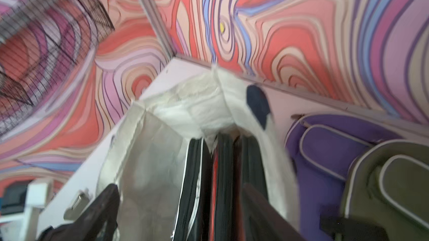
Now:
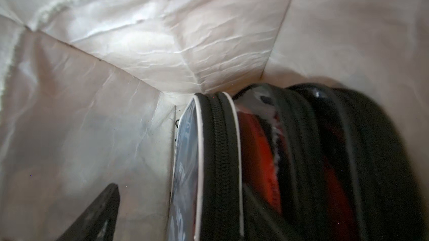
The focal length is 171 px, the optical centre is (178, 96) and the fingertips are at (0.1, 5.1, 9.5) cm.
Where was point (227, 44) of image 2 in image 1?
[210, 115]
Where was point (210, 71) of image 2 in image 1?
[206, 125]
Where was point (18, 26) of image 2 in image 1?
[143, 109]
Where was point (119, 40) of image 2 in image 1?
[168, 113]
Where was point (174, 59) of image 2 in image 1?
[188, 120]
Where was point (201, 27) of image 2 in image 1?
[197, 109]
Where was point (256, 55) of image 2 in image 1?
[226, 119]
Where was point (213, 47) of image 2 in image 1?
[204, 116]
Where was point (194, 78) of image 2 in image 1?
[199, 128]
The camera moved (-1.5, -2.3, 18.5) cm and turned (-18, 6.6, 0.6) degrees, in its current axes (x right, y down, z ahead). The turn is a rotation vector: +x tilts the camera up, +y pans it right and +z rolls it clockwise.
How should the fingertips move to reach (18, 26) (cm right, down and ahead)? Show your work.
Same point in image 1: (143, 109)
Lens distortion: small
Corrected for the turn = (143, 109) rotated by (18, -6.6, -0.6) degrees = (120, 54)
Disparity in x = 120 - 18 = 102 px
Pixels from centre = 120 - 178 = -58 px
Depth = (focal length × move right - pixels from centre × move ahead) / disparity = (171 × (-1.5) - (-58) × 18.5) / 102 = (-256.5 - (-1073)) / 102 = 816.5 / 102 = 8.0 cm
Right of the camera ≈ -7.5 cm
Down from the camera ≈ -3.1 cm
From the fingertips = (right, down, depth) - fingertips = (-7.5, -3.1, 8.0) - (0.1, 5.1, 9.5) = (-7.6, -8.2, -1.5) cm
Between the fingers? no
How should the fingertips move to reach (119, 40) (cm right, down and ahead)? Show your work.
Same point in image 1: (168, 113)
Lens distortion: small
Corrected for the turn = (168, 113) rotated by (18, -6.6, -0.6) degrees = (147, 59)
Disparity in x = 147 - 119 = 28 px
Pixels from centre = 147 - 178 = -31 px
Depth = (focal length × move right - pixels from centre × move ahead) / disparity = (171 × (-1.5) - (-31) × 18.5) / 28 = (-256.5 - (-573.5)) / 28 = 317 / 28 = 11.3 cm
Right of the camera ≈ -3.9 cm
Down from the camera ≈ -3.5 cm
From the fingertips = (right, down, depth) - fingertips = (-3.9, -3.5, 11.3) - (0.1, 5.1, 9.5) = (-4.0, -8.6, 1.8) cm
Between the fingers? no
